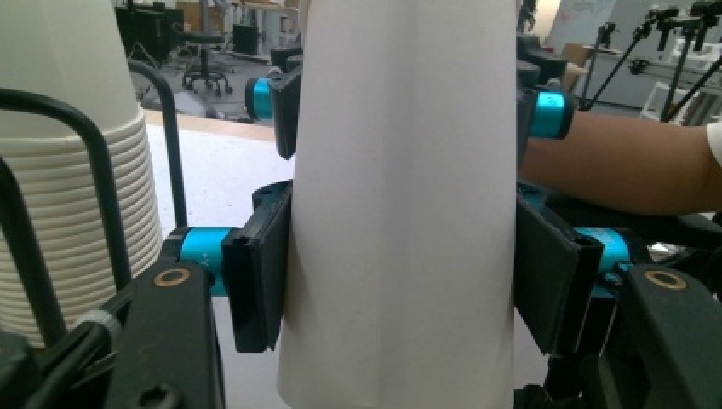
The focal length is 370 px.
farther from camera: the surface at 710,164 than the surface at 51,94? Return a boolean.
true
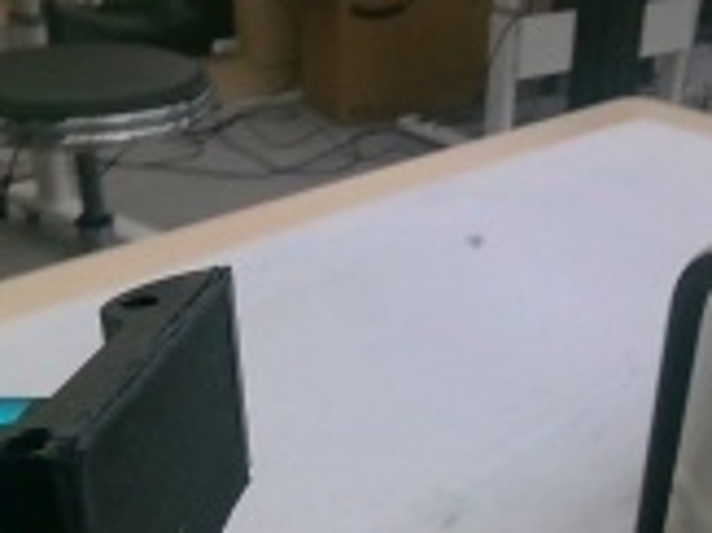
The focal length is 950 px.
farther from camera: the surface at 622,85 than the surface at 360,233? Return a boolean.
true
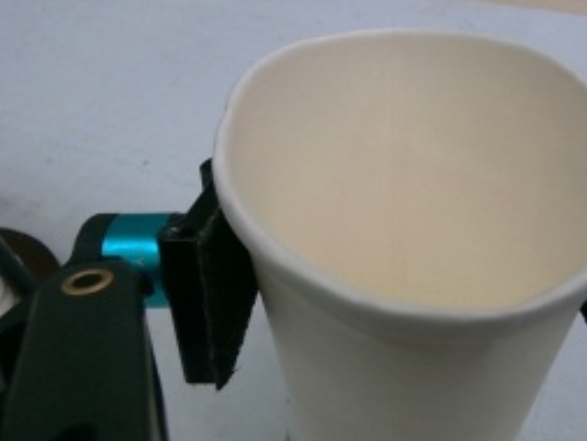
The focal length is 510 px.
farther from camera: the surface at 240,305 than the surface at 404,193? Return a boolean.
false
